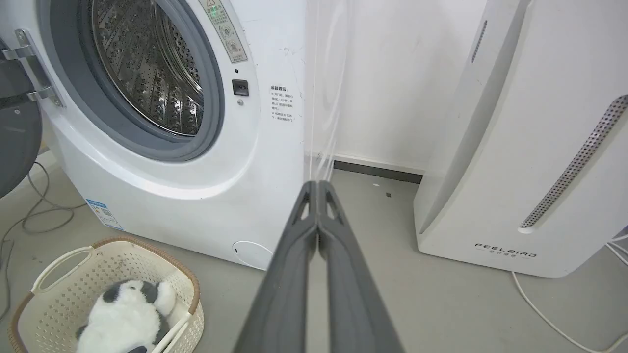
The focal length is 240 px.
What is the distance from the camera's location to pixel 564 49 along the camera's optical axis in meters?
0.33

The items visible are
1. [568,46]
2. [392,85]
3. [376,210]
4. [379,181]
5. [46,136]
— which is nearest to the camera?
[568,46]

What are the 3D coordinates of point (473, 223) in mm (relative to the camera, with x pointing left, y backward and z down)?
(-381, -563, 116)

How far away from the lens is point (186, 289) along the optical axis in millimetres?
498

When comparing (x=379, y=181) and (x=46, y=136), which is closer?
(x=46, y=136)

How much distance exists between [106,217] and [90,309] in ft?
0.83

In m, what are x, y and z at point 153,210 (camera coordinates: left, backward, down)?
(0.377, -0.569, 0.085)

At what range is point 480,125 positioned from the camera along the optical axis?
1.516 feet

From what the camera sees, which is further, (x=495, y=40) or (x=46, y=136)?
(x=46, y=136)

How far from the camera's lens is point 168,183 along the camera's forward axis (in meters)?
0.52

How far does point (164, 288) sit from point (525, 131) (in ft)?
2.61

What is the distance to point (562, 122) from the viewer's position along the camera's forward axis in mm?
385

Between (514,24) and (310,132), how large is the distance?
0.36 m

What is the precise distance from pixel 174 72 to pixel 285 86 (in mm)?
475

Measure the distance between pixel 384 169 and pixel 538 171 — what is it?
519 millimetres

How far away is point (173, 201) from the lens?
1.712ft

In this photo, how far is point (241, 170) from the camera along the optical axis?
1.407ft

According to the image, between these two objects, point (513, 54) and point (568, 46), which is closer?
point (568, 46)

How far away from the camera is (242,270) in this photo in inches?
25.12

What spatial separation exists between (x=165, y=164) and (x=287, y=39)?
1.220 feet

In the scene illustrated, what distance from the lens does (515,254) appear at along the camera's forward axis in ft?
1.93

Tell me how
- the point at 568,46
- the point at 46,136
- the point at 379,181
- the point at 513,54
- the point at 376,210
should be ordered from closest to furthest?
the point at 568,46, the point at 513,54, the point at 46,136, the point at 376,210, the point at 379,181

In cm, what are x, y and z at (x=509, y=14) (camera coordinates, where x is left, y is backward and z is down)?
(-31.7, -37.1, -25.8)
